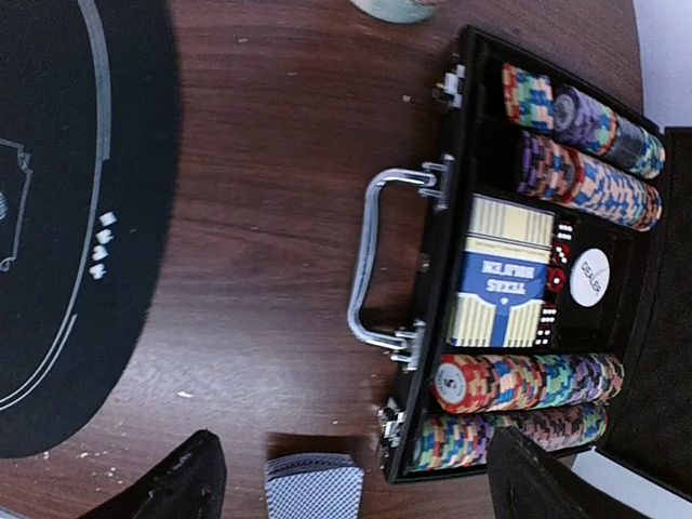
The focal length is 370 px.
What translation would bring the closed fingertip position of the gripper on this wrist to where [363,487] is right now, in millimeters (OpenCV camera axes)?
(8, 122, 151)

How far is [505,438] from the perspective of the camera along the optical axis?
8.1cm

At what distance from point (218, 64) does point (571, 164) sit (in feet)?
0.73

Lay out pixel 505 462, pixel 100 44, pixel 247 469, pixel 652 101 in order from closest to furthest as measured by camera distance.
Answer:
pixel 505 462
pixel 100 44
pixel 247 469
pixel 652 101

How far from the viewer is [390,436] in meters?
0.21

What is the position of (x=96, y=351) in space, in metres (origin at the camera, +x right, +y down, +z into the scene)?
(-0.162, 0.061, 0.191)

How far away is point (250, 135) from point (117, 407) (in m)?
0.20

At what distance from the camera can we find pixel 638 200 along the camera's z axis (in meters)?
0.21

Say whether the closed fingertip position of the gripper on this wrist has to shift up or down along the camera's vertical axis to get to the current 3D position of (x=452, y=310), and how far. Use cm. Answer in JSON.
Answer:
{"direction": "up", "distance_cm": 2.3}

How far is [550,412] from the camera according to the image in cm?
22.6

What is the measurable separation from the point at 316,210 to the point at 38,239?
18.2 centimetres

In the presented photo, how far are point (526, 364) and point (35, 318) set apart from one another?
32.7cm

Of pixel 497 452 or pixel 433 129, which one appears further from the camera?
pixel 433 129

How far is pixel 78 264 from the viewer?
182 millimetres

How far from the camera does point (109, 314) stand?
7.49 inches

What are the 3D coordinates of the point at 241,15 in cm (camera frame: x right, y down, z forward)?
(-6.7, -14.7, 18.5)

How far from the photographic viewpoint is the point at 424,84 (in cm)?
21.3

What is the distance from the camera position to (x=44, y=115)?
0.16m

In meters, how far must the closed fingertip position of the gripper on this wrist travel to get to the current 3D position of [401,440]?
0.13

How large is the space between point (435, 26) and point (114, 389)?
0.32m

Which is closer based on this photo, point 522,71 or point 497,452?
point 497,452

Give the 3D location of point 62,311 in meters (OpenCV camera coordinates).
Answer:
(-0.184, 0.036, 0.183)

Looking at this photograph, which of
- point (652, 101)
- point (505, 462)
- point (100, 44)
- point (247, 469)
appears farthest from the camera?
point (652, 101)

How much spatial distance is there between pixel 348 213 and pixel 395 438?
14.1cm

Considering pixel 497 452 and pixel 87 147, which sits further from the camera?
pixel 87 147

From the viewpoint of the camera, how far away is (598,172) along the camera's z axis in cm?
19.7

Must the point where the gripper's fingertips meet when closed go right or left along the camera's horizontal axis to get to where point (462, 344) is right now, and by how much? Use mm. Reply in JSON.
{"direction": "right", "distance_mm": 65}
